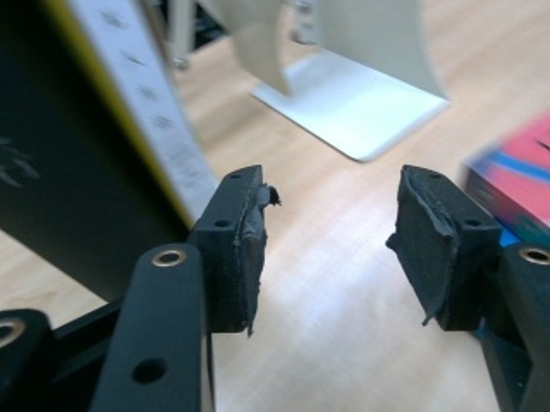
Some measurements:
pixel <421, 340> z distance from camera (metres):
0.155
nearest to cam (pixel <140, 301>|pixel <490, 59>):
pixel <140, 301>
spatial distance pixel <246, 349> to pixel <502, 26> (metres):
0.325
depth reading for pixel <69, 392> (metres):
0.064
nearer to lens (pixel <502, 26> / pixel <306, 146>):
pixel <306, 146>
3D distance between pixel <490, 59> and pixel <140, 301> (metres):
0.309
